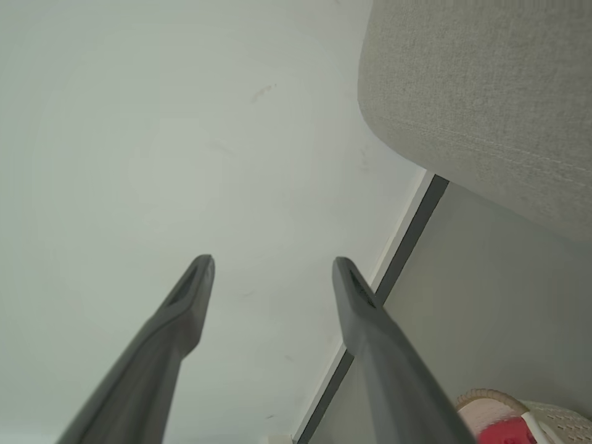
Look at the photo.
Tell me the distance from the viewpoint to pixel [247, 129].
54.0 centimetres
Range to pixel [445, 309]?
61.0 centimetres
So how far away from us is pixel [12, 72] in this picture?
42.8 centimetres
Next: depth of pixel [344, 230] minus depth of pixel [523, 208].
45.1 centimetres
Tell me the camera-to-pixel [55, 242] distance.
54.6 centimetres
